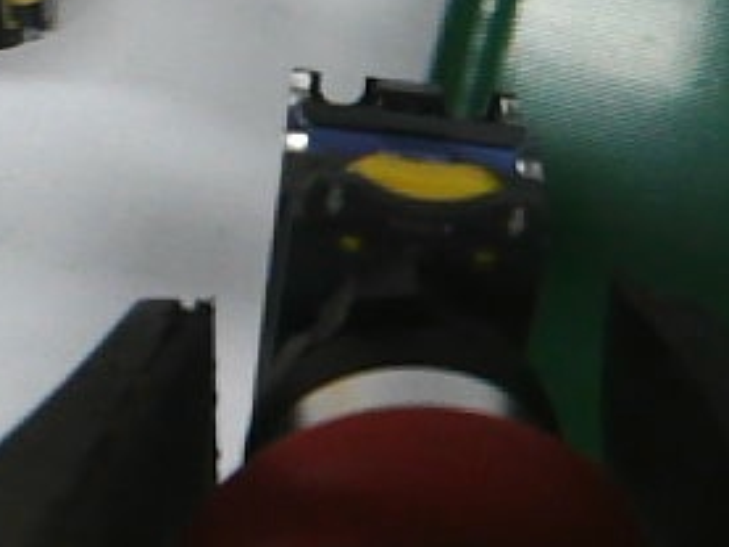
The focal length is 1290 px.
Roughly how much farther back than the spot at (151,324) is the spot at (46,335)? 0.182 m.
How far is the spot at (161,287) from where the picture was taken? 0.300 m.
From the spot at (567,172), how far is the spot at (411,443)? 0.129 m.
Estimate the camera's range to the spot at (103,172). 0.293 m.
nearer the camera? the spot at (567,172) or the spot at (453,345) The spot at (453,345).
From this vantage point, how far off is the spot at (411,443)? 0.100 m.
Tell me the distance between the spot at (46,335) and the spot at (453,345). 0.201 m.
